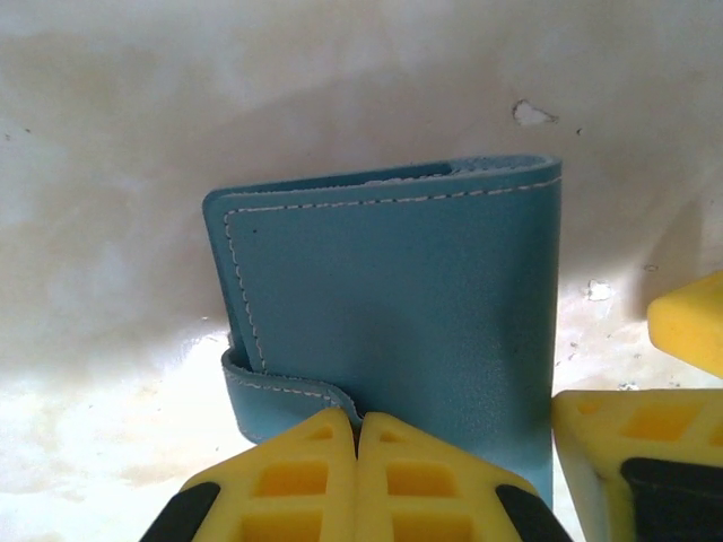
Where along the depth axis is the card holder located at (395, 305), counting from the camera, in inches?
approx. 3.4 inches

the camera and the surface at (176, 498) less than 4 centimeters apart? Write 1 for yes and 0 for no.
0

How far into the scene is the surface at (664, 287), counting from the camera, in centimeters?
approx. 12.8 centimeters

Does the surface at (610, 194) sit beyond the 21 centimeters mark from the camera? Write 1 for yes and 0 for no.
0

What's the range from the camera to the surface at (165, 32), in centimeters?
approx. 9.3 centimeters

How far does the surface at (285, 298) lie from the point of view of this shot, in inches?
approx. 3.6 inches

